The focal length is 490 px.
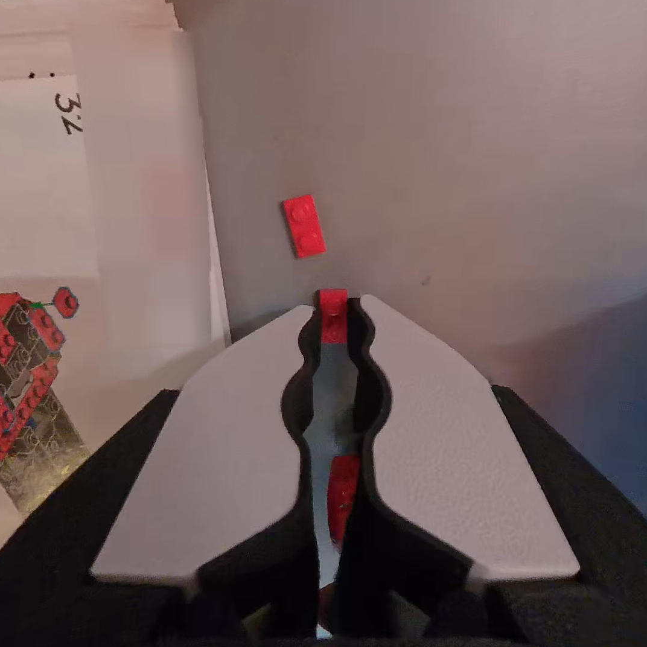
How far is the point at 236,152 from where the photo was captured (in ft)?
0.44

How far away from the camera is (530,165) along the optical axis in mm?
133

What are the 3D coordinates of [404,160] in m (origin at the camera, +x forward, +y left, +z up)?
(0.133, -0.023, 0.044)

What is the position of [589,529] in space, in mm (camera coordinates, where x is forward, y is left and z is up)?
(66, -38, -29)

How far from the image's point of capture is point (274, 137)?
132 millimetres

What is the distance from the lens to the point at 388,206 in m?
0.14

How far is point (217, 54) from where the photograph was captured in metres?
0.13

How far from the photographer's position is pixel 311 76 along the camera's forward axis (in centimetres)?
12.7

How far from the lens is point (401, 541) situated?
6.6 centimetres

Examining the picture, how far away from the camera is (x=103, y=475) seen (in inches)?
3.06

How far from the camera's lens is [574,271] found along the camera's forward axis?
0.466 ft
